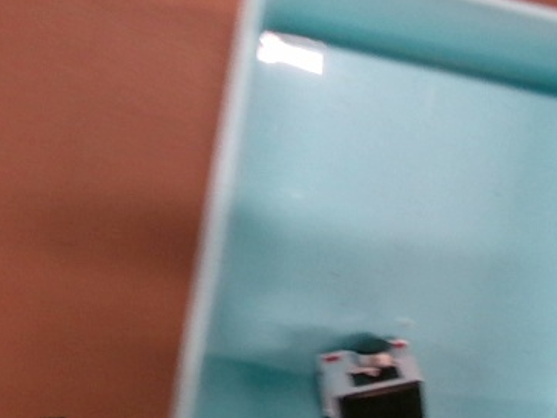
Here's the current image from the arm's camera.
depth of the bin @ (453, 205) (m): 0.337
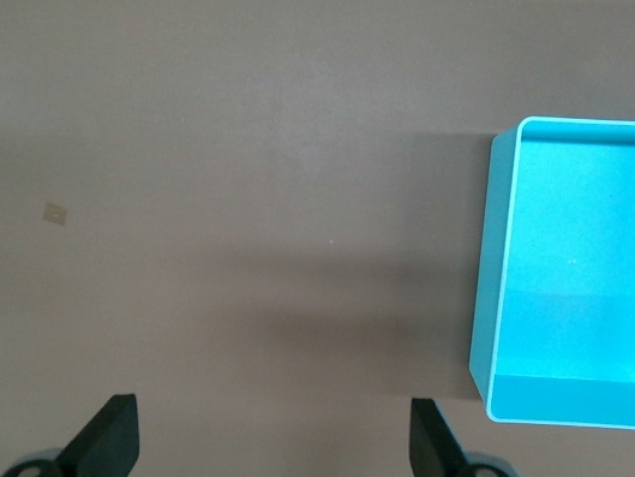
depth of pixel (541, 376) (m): 0.592
